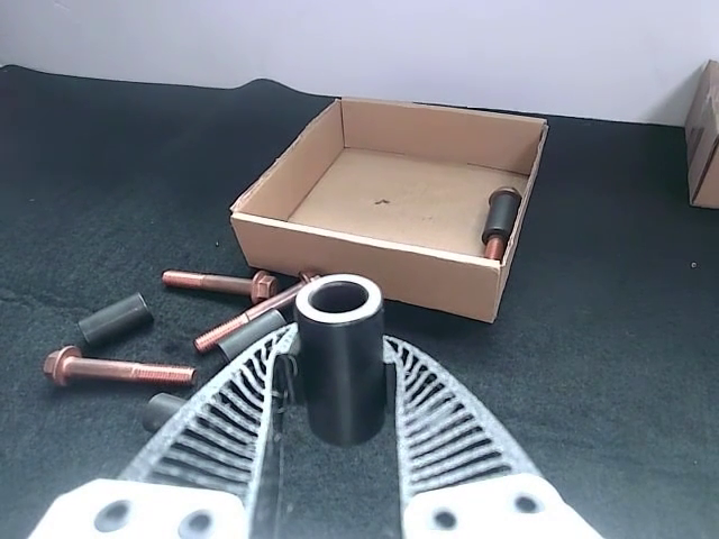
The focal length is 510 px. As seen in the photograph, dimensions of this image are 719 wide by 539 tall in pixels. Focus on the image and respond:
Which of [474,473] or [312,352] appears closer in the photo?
[474,473]

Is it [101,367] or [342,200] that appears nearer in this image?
[101,367]

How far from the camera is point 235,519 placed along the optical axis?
2.88 inches

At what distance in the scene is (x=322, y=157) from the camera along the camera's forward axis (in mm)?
388

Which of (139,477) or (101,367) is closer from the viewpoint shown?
(139,477)

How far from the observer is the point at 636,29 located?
0.38 meters

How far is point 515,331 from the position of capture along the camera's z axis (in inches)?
10.67

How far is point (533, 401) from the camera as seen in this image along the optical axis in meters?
0.24

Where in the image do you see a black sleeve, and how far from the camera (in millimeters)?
(339,383), 116 millimeters

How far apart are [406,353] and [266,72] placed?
0.46 metres

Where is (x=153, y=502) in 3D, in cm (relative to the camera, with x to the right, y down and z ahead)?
(-3.2, 3.4, 7.4)

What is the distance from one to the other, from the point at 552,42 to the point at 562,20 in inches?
0.67

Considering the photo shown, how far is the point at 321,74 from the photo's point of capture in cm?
49.4

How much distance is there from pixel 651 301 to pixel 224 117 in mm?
401

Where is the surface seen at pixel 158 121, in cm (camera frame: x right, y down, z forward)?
(-20.9, -14.5, 49.7)

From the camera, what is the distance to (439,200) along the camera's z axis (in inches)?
14.31

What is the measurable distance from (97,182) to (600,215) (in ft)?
1.27

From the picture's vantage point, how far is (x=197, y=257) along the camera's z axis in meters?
0.34
